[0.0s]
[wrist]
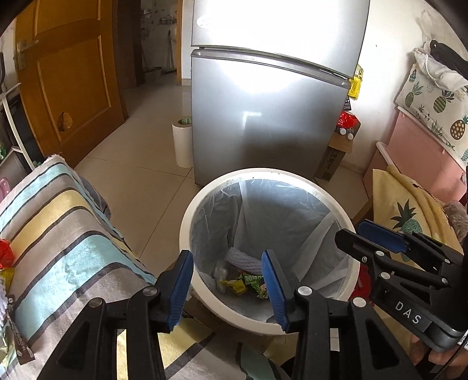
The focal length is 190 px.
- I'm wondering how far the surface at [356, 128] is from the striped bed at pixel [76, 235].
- 105.1 centimetres
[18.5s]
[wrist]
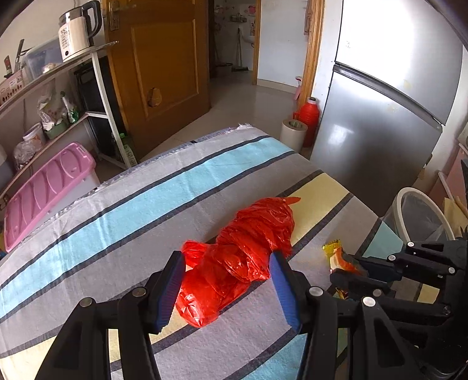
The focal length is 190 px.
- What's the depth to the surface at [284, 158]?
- 25.1 centimetres
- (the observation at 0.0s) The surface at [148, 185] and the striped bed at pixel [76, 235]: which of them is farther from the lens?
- the surface at [148, 185]
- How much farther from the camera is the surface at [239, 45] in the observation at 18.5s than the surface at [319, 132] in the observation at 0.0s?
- 222.8 centimetres
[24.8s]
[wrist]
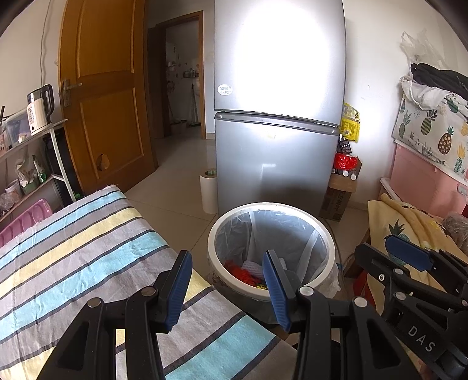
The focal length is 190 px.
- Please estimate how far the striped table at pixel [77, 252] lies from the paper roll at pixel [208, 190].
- 85.3 centimetres
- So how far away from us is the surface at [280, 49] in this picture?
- 49.7 centimetres
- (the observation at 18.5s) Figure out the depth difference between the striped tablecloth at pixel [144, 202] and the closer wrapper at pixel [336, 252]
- 5.7 centimetres
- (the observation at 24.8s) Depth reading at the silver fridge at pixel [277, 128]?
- 64.2 centimetres
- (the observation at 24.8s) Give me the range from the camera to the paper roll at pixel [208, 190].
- 107.1 centimetres
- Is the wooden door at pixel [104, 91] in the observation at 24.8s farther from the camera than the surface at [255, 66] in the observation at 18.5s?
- no
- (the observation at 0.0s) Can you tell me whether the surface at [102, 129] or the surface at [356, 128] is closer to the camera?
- the surface at [356, 128]
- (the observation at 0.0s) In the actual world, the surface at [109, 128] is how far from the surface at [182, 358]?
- 155.4 centimetres
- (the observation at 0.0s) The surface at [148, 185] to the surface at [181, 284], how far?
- 90.1 centimetres
